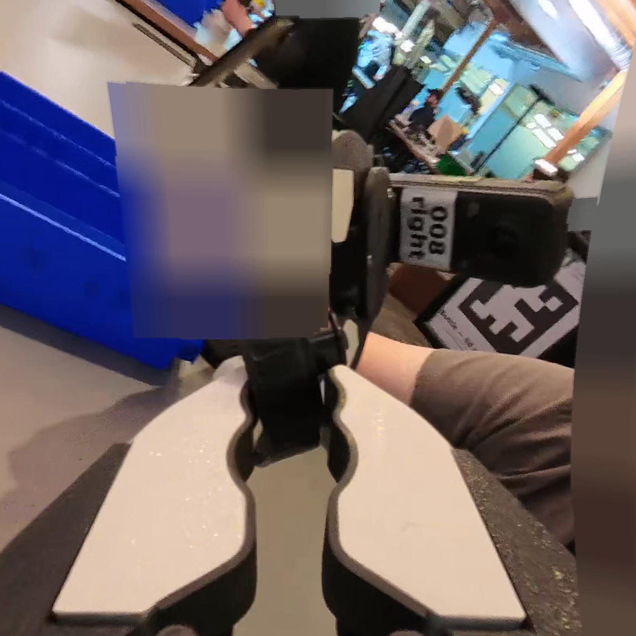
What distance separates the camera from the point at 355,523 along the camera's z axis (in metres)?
0.07

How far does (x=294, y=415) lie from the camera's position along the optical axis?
12.1 centimetres

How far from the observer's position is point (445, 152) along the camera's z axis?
4812 millimetres

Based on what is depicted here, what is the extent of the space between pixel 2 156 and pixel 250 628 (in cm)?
52.3

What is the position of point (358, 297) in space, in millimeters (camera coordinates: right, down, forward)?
(20, -7, 222)

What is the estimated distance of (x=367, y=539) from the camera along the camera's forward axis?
0.226 feet

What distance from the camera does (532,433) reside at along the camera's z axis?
15.78 inches

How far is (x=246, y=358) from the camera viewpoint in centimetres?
11.7

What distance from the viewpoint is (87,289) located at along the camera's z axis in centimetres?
36.7

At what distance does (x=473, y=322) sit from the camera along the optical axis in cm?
87.9

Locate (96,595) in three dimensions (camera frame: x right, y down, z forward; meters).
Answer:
(-0.032, 0.040, 0.057)

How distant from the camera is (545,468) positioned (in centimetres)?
39.0

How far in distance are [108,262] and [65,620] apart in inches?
13.16

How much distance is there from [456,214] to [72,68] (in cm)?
102.4

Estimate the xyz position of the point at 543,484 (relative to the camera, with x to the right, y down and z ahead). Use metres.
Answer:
(0.201, 0.152, 0.382)
